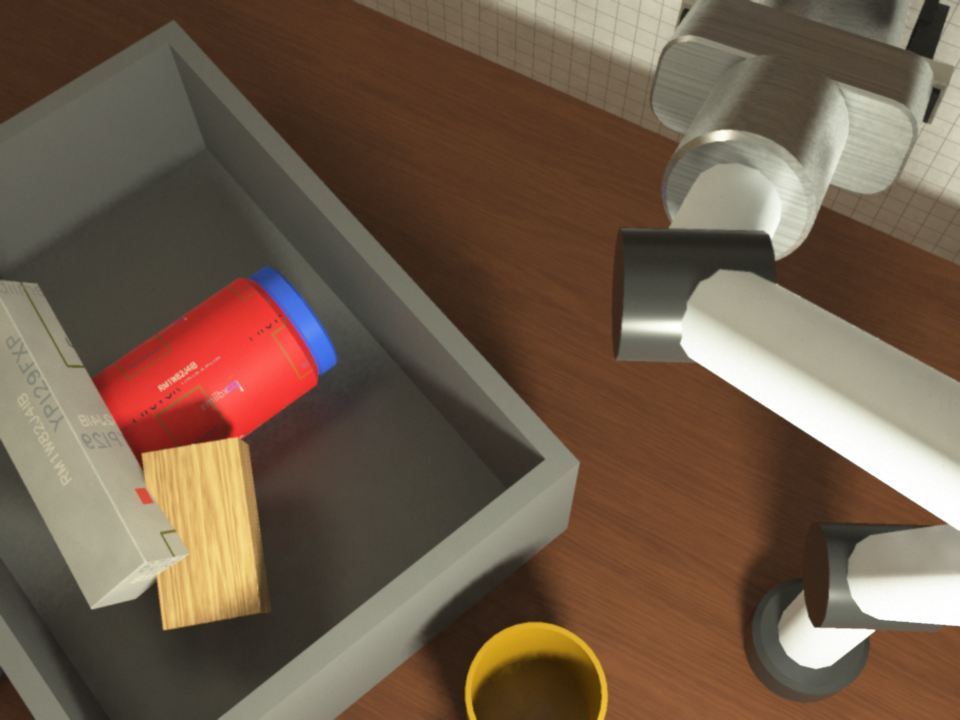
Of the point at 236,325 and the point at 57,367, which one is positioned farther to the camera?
the point at 236,325

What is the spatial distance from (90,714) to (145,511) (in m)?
0.117

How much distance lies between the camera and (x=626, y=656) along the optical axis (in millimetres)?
743

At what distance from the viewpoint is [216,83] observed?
0.779 meters

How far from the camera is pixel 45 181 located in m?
0.812

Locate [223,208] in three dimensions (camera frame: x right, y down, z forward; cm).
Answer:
(-18.4, -10.8, 87.7)

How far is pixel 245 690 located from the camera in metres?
0.733

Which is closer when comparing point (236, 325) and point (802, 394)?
point (802, 394)

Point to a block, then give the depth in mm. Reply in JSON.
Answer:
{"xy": [209, 533], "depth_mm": 682}

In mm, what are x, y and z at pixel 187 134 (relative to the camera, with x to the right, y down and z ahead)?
(-209, -161, 875)

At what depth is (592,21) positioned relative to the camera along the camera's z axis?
3.260 feet

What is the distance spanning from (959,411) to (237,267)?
22.85 inches

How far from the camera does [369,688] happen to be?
732mm

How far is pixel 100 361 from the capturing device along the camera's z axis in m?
0.826

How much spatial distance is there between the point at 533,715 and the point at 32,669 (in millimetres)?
283

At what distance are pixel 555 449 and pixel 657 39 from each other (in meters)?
0.438

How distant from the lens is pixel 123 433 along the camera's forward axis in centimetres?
71.7

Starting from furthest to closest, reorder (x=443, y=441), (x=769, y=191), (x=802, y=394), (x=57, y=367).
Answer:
(x=443, y=441) → (x=57, y=367) → (x=769, y=191) → (x=802, y=394)
